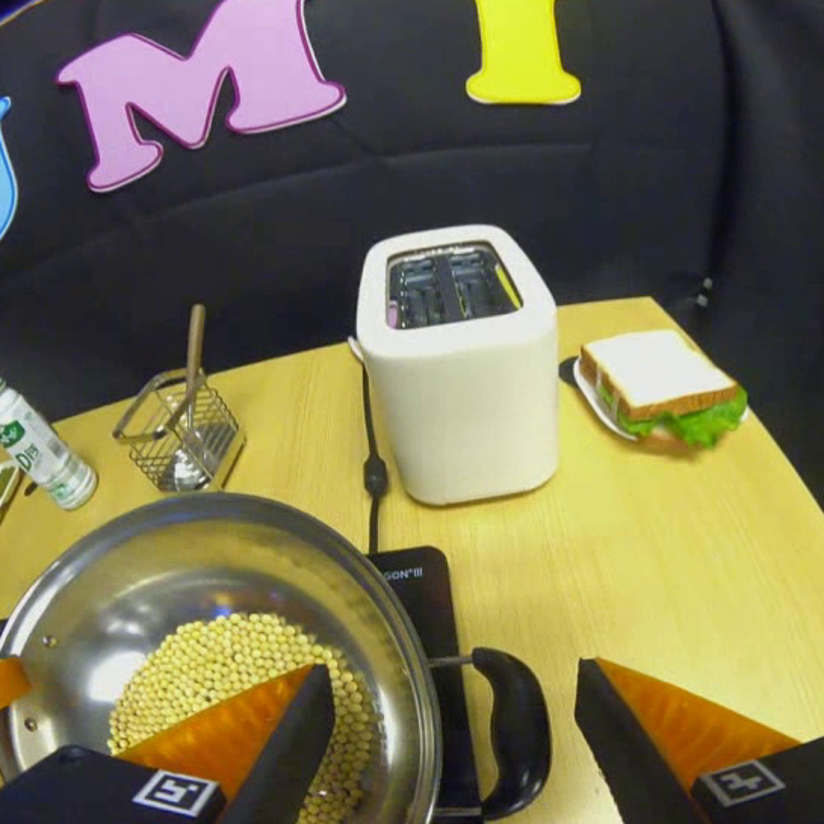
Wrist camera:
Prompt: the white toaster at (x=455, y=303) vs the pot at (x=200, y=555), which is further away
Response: white toaster

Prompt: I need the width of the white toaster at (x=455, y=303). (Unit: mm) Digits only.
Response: 114

